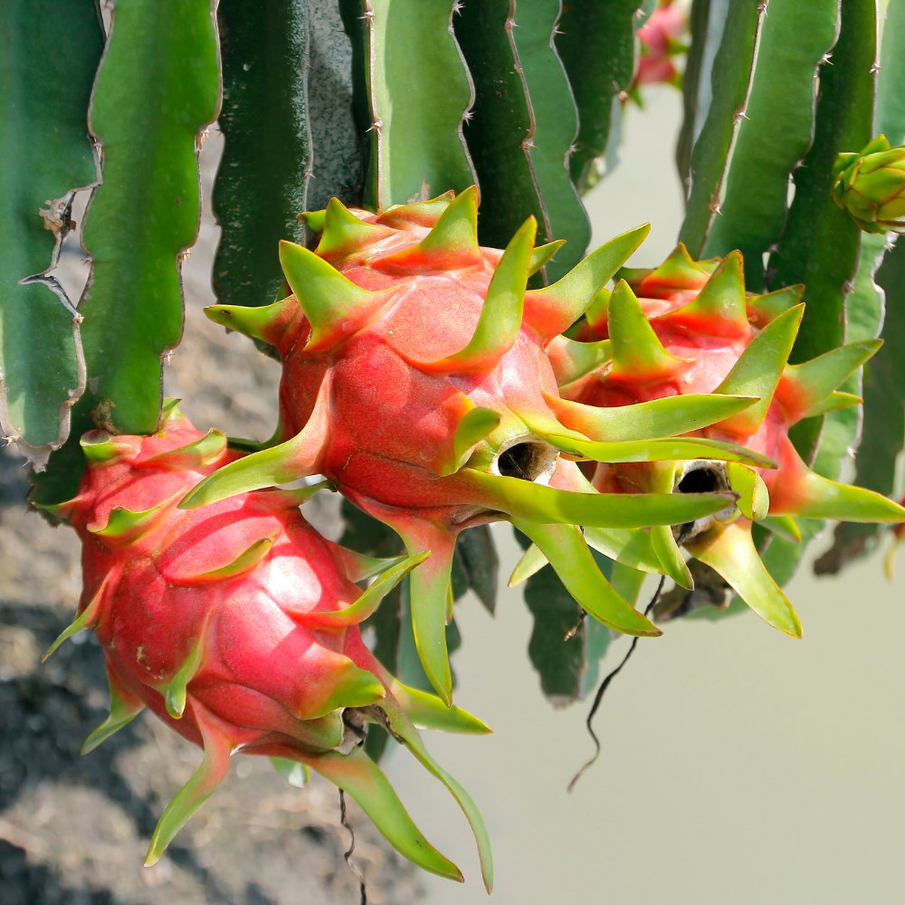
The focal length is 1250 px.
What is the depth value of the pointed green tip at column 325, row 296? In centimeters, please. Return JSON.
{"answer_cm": 43}
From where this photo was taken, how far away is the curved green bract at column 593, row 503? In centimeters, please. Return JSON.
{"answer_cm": 38}
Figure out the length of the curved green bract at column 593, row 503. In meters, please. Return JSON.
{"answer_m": 0.08}
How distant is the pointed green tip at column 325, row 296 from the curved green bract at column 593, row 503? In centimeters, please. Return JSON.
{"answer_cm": 12}
